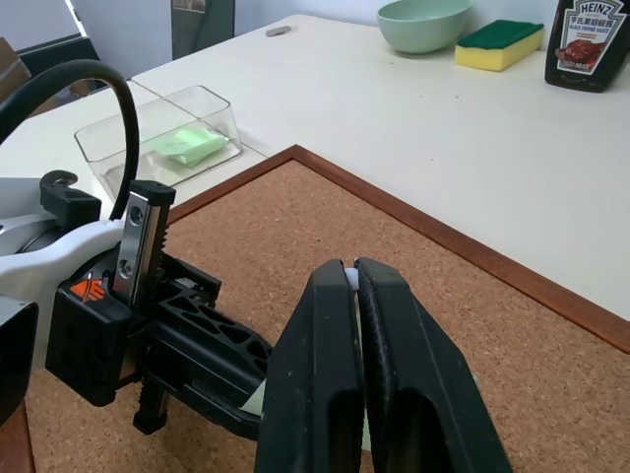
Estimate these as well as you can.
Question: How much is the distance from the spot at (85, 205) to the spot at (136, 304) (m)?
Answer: They're about 0.063 m apart.

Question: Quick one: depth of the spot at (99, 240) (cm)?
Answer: Somewhere near 15.0 cm.

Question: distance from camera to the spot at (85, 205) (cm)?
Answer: Approximately 16.8 cm.

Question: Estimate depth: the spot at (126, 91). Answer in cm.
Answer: That's 15.5 cm.

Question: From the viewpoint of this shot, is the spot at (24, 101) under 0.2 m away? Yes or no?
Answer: Yes

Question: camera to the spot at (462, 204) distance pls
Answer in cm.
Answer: Somewhere near 30.5 cm.

